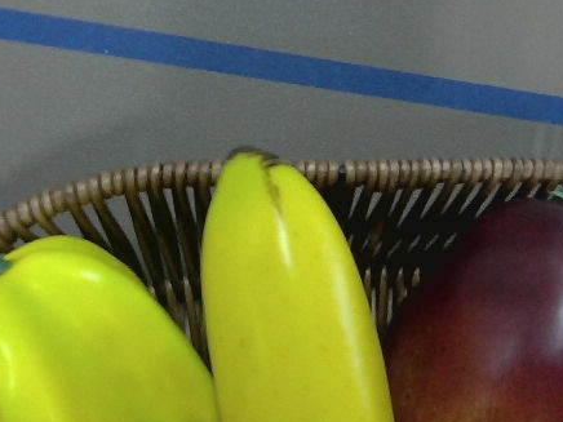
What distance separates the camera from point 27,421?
12.3 cm

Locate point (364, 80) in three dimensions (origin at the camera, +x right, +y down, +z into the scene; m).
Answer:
(0.029, -0.046, 0.209)

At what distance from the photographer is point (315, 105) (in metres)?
0.207

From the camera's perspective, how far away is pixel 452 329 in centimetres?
15.6

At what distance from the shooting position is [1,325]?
0.128 m

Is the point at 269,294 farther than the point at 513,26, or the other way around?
the point at 513,26

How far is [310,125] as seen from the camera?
0.679ft

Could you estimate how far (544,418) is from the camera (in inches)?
5.78

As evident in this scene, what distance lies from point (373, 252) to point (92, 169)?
9.7cm

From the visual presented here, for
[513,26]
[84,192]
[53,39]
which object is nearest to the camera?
[84,192]

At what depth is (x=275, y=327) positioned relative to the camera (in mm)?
125

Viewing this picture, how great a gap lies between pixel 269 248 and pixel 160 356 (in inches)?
1.48

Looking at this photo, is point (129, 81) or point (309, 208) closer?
point (309, 208)

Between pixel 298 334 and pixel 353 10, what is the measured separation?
0.128m

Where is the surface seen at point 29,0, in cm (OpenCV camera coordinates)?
(-8.3, -6.9, 19.2)

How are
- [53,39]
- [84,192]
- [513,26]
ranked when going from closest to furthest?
1. [84,192]
2. [53,39]
3. [513,26]

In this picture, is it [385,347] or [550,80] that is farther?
[550,80]

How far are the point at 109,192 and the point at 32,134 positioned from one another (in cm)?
5.3

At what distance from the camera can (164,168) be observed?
161 mm

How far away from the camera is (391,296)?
205mm

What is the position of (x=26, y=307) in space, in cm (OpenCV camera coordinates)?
(-5.6, 2.1, 13.0)

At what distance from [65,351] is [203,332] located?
70 mm

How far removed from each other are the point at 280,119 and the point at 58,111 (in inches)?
2.92
